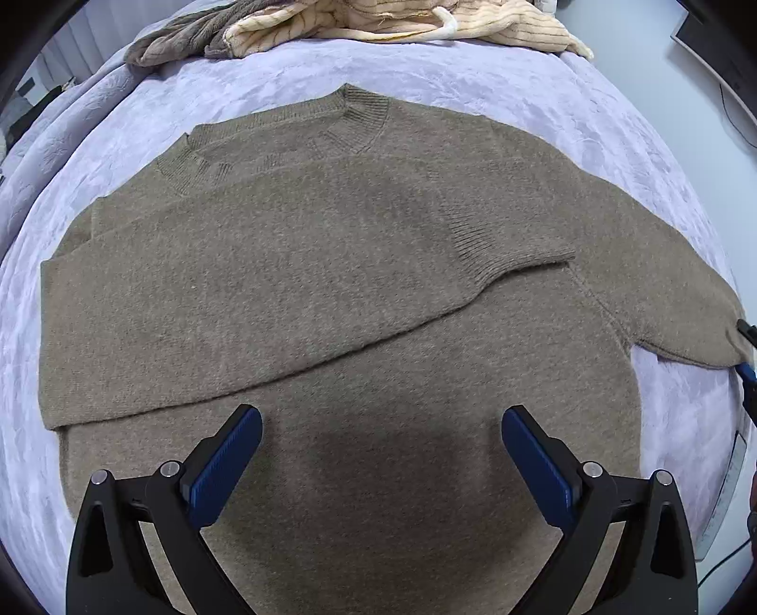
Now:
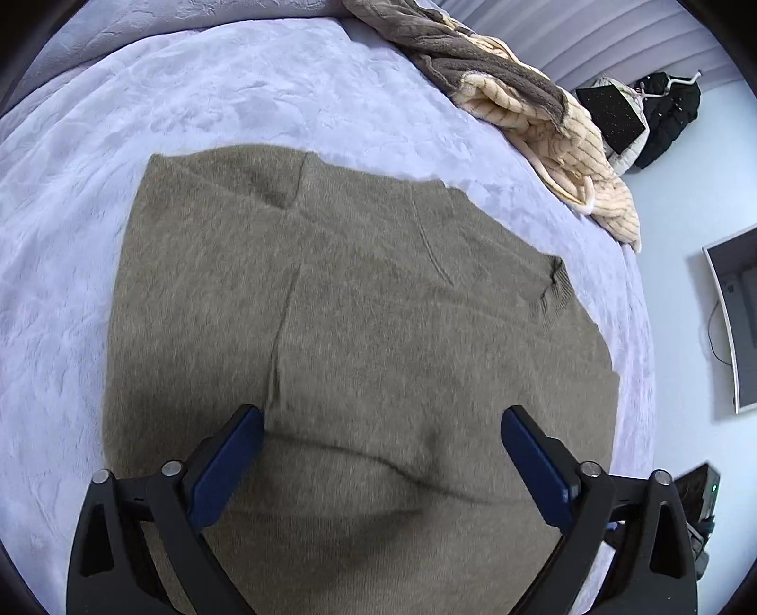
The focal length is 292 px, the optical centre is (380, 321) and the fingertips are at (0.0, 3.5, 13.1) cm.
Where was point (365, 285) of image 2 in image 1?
[122, 249]
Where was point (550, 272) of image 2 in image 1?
[340, 104]
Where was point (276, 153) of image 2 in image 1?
[82, 214]
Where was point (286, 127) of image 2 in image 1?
[93, 192]
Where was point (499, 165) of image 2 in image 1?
[264, 69]
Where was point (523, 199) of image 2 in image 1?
[296, 73]
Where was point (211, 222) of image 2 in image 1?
[64, 274]
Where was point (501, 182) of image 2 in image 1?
[263, 80]
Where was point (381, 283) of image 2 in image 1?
[131, 238]
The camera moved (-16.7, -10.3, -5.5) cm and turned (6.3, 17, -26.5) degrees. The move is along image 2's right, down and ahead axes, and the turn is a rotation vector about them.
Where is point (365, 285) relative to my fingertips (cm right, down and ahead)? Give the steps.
Match in image 1: (122, 249)
Lens distortion: too large to triangulate
Estimated depth: about 15.0 cm
Right of the camera = (x - centre x) * depth / focal length = (365 - 380) * 15.0 / 292 = -0.8 cm
Down from the camera = (y - centre y) * depth / focal length = (285 - 321) * 15.0 / 292 = -1.8 cm
Offset = (right, down, depth) - fingertips = (-0.8, -1.8, 15.0) - (0.0, 3.5, 13.1) = (-0.8, -5.3, 1.9) cm
Would closing now pinch that exact spot? no
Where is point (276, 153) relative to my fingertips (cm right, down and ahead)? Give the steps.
Match in image 1: (82, 214)
Lens distortion: too large to triangulate
Estimated depth: about 13.5 cm
Right of the camera: about -5.8 cm
Down from the camera: about -9.2 cm
Offset = (right, down, depth) - fingertips = (-5.8, -9.2, 13.5) - (0.0, 3.5, 13.1) = (-5.8, -12.7, 0.4) cm
Would closing now pinch that exact spot? no
